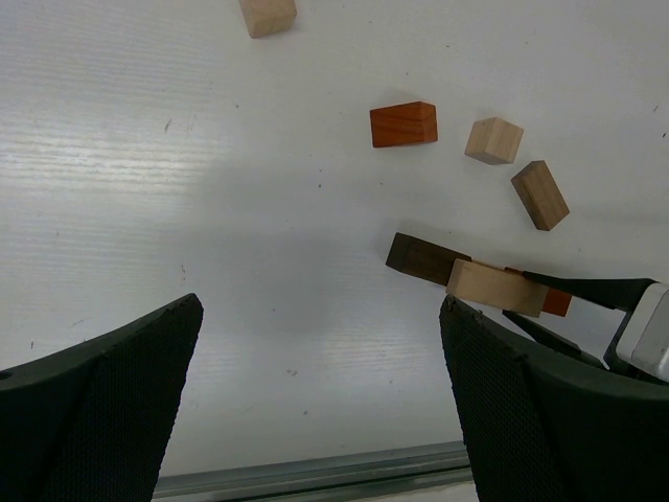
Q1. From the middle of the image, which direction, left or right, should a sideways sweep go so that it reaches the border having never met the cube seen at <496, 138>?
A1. Left

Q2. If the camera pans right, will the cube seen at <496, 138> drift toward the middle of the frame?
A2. Yes

